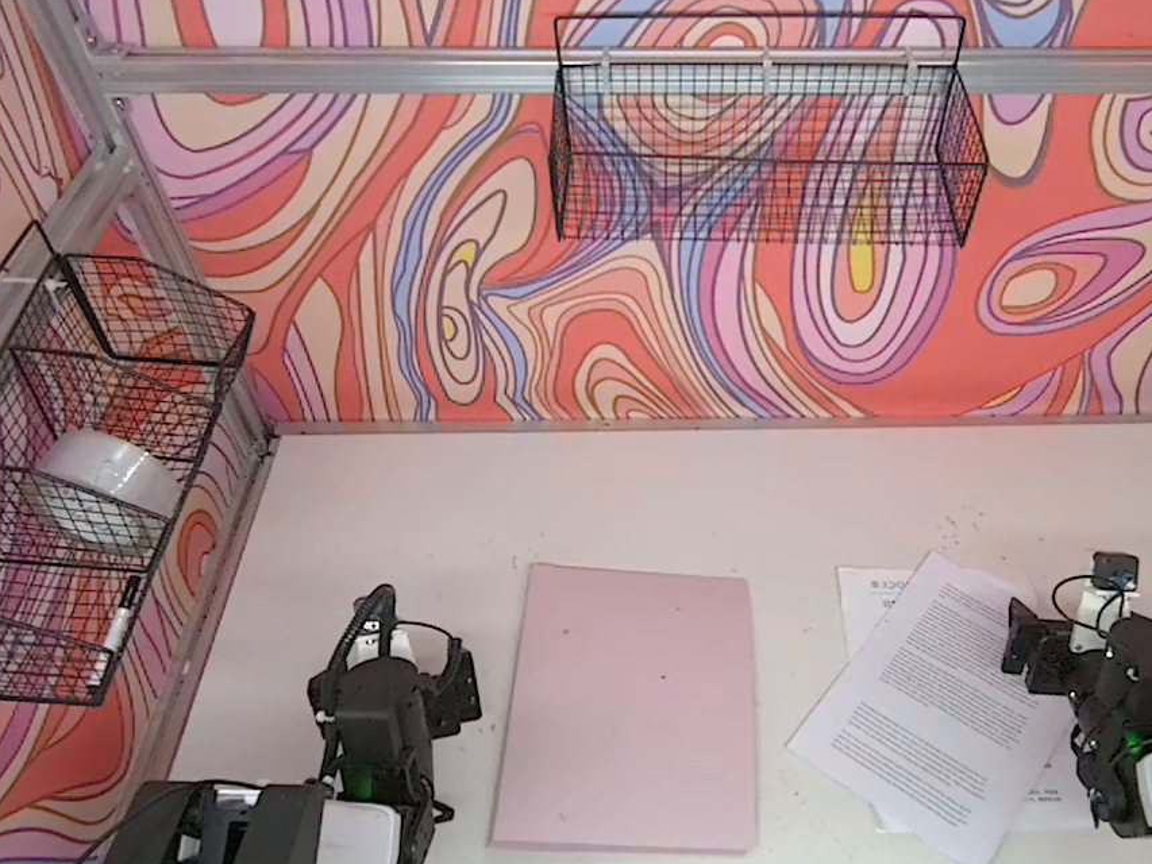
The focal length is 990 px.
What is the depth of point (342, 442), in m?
1.270
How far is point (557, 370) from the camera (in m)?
1.220
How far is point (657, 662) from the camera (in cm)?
100.4
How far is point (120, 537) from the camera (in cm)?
74.5
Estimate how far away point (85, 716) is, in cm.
92.2
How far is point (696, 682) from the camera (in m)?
0.990
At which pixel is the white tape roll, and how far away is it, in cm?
(100, 488), 73.0 cm
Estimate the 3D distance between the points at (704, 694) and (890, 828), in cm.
21.7
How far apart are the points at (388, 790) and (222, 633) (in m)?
0.411
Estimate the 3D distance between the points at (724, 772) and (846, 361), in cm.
54.5
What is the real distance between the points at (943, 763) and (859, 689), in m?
0.108
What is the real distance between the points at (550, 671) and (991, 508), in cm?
54.4
